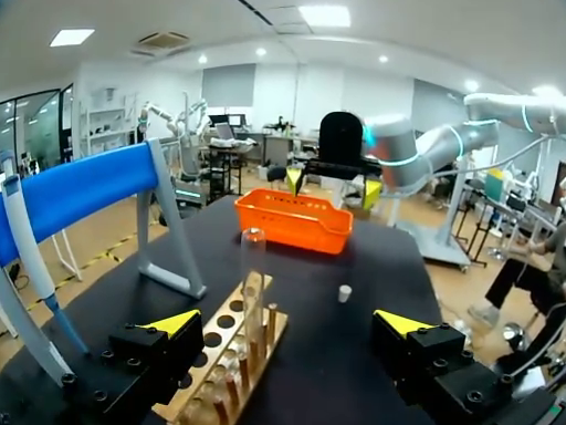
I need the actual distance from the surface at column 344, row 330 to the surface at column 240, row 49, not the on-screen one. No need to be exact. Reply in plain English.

I get 4.9m.

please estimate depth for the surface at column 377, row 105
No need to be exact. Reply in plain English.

About 4.5m from the camera.

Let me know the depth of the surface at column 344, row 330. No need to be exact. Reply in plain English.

0.3m or so.

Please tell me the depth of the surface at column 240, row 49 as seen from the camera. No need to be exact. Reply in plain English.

3.8m or so.

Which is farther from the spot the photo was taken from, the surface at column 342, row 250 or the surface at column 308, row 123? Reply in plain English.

That would be the surface at column 308, row 123.

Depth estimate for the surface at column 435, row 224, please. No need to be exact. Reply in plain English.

Its depth is about 2.9m.

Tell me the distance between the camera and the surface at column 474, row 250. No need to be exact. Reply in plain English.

About 2.2m from the camera.

